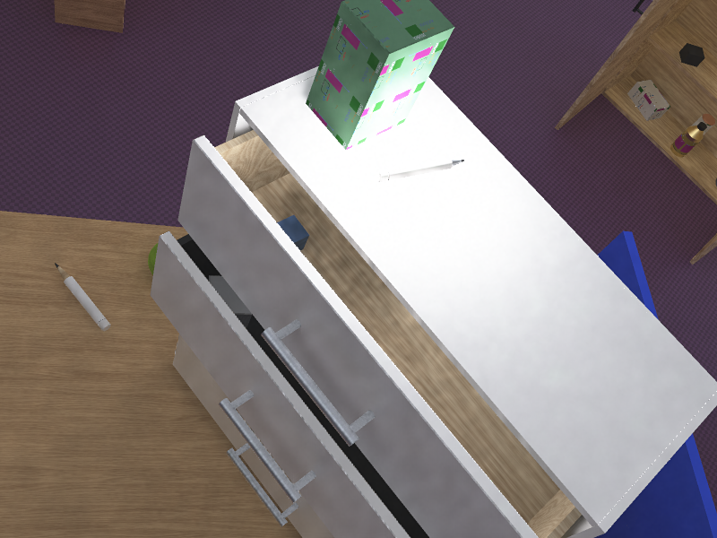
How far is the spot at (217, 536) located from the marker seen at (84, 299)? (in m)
Approximately 0.406 m.
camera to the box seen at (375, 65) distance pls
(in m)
Approximately 0.641 m.
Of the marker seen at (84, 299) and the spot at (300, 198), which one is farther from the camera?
The marker seen at (84, 299).
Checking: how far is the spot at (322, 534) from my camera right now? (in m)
Approximately 1.044 m.
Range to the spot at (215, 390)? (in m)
Approximately 1.091 m.
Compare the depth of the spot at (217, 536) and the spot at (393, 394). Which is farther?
The spot at (217, 536).
